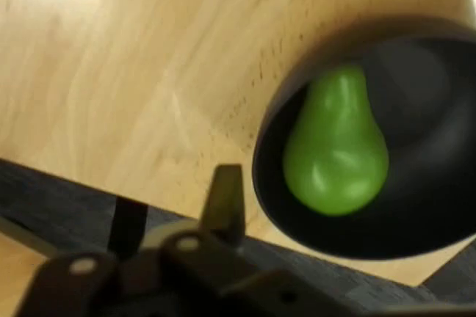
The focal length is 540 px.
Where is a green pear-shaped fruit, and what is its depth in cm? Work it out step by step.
Position in the image: (336, 150)
Edge pixels: (283, 158), (379, 129)
Apparent span = sqrt((379 - 283)^2 + (158 - 129)^2) = 100 px
True span: about 5.7 cm
Depth = focal length * true span / apparent span = 540 * 5.7 / 100 = 30.8 cm
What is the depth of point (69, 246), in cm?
170.1
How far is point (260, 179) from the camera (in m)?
0.298
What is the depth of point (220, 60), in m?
0.315
